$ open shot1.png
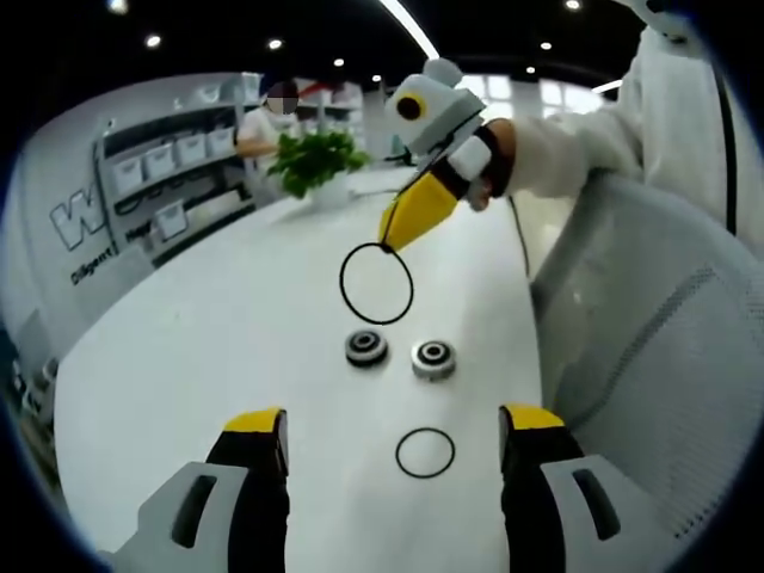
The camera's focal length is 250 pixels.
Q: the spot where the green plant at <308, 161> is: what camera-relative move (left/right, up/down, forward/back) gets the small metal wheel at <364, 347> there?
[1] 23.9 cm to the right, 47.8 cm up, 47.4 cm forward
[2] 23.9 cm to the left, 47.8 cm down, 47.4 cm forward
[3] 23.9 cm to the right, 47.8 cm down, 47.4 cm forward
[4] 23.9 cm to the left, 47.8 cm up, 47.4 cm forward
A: [4] 23.9 cm to the left, 47.8 cm up, 47.4 cm forward
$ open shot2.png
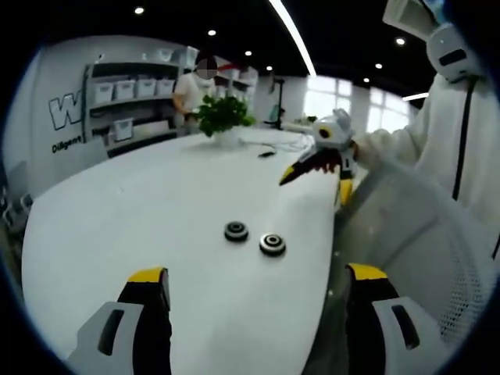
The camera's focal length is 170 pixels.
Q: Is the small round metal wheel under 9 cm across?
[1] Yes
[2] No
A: [1] Yes
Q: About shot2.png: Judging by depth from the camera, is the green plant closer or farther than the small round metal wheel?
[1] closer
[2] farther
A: [2] farther
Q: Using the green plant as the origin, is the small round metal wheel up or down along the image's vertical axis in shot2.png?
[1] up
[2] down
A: [2] down
